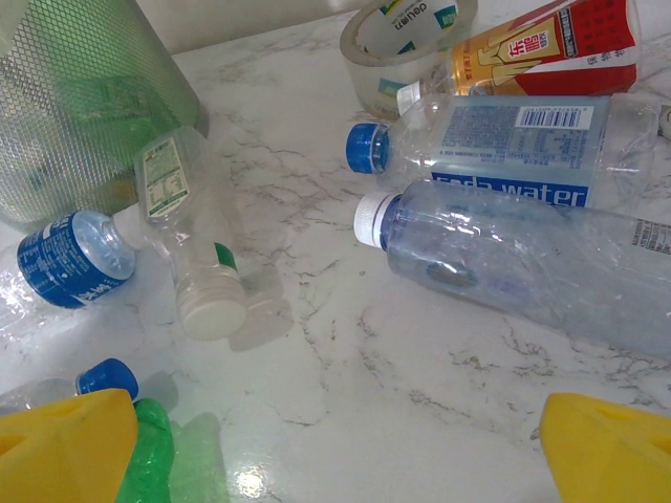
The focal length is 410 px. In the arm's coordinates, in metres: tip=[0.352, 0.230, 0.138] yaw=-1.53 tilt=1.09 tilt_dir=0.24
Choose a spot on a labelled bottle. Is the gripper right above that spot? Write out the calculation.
Labelled bottle: pixel (581, 271)
Spot straight below the gripper: (430, 481)
Offset right in the picture ≈ 0.077 m
Offset up in the picture ≈ 0.065 m
Picture right, in the arm's axes = (cos(yaw), sin(yaw)) = (cos(-1.53), sin(-1.53)) = (0.041, -0.999)
Picture up, in the arm's axes = (-sin(yaw), cos(yaw)) = (0.999, 0.041)
Move = offset right · picture right + offset up · picture up = 0.077 · (0.041, -0.999) + 0.065 · (0.999, 0.041) = (0.068, -0.074) m
New position = tip + move = (0.352, 0.230) + (0.068, -0.074) = (0.420, 0.156) m
Distance to move = √(0.068² + (-0.074)²) = 0.100 m
Lined up (within 0.02 m)? 0.100 ≥ 0.02, so no
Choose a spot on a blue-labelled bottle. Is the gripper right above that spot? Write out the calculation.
Blue-labelled bottle: pixel (78, 259)
Spot straight below the gripper: (430, 481)
Offset right in the picture ≈ -0.213 m
Offset up in the picture ≈ 0.133 m
Picture right, in the arm's axes = (cos(yaw), sin(yaw)) = (cos(-1.53), sin(-1.53)) = (0.041, -0.999)
Picture up, in the arm's axes = (-sin(yaw), cos(yaw)) = (0.999, 0.041)
Move = offset right · picture right + offset up · picture up = -0.213 · (0.041, -0.999) + 0.133 · (0.999, 0.041) = (0.124, 0.218) m
New position = tip + move = (0.352, 0.230) + (0.124, 0.218) = (0.476, 0.448) m
Distance to move = √(0.124² + 0.218²) = 0.251 m
Lined up (within 0.02 m)? 0.251 ≥ 0.02, so no
